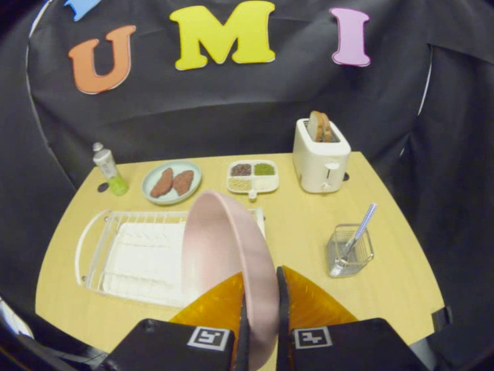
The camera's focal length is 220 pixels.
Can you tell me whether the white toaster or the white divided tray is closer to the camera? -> white toaster
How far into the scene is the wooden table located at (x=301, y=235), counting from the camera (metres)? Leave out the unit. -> 0.530
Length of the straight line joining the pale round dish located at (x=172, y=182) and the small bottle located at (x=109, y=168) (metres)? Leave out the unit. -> 0.224
